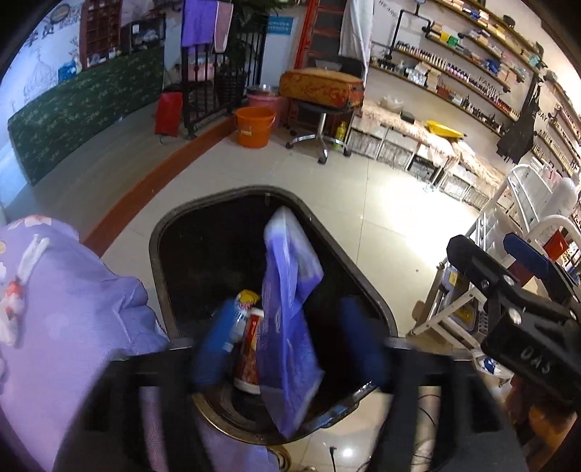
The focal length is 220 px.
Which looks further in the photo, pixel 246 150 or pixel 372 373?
pixel 246 150

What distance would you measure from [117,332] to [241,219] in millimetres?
240

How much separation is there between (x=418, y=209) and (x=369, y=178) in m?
0.419

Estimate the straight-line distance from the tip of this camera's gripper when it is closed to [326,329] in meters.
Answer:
0.205

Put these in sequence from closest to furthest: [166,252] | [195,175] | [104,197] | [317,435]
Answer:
[166,252] → [317,435] → [104,197] → [195,175]

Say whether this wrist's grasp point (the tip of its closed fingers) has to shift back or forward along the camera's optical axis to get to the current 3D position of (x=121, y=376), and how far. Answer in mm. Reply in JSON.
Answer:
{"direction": "back", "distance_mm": 80}

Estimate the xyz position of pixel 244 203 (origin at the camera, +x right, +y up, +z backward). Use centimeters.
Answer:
(-6.8, 6.0, -31.6)

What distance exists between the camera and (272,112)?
4.702 ft

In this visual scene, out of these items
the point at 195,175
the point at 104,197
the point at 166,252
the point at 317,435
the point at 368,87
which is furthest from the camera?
the point at 368,87

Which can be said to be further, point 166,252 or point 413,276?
point 413,276

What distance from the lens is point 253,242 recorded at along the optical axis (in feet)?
1.223

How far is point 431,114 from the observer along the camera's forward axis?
1.391m

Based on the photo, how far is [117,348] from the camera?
120 millimetres

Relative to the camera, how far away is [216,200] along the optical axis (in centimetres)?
28.9

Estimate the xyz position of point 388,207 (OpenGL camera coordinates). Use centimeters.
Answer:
(60.8, 23.0, -129.4)

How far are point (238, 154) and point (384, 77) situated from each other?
1.359 metres

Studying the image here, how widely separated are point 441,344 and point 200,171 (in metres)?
1.610

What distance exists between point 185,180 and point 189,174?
65 mm

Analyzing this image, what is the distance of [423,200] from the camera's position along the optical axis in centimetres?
143.5

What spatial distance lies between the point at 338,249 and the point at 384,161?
172.3cm

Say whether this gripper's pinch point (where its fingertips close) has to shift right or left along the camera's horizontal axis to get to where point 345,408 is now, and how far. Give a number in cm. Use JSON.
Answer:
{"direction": "right", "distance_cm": 4.5}

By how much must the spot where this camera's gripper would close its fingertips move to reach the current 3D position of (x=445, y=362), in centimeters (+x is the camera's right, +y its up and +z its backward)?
(5.7, -0.9, 7.1)

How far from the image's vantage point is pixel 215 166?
1323 mm

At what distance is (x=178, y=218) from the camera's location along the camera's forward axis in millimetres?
265

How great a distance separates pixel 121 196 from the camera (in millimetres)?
876

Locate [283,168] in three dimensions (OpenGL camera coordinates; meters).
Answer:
(-0.053, 0.493, -1.385)

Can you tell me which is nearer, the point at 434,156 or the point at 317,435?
the point at 317,435
